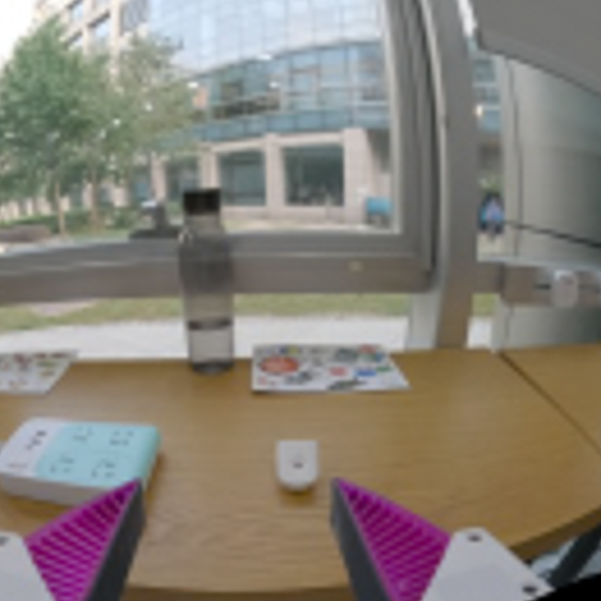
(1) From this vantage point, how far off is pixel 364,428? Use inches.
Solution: 16.8 in
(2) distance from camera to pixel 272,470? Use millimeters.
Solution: 357 mm
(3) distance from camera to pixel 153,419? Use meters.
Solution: 0.429 m
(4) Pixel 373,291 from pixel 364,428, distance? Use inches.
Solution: 11.5 in
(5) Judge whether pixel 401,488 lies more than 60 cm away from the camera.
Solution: Nope
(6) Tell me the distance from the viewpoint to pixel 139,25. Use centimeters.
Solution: 56.1 cm
